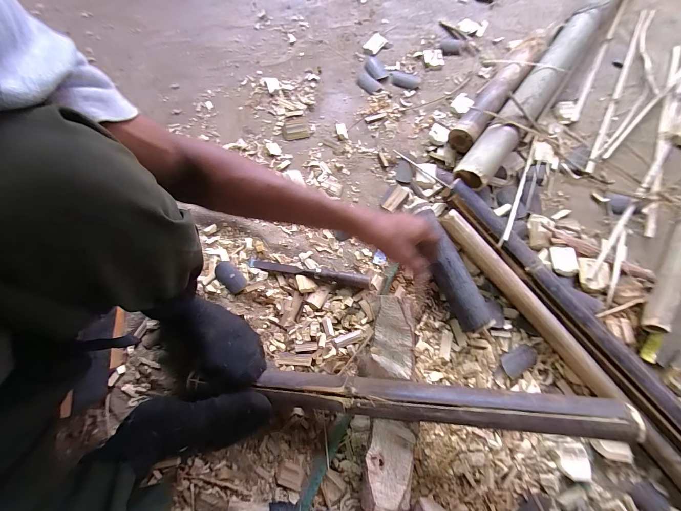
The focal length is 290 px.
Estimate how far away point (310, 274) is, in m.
0.558
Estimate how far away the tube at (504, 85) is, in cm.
68.2
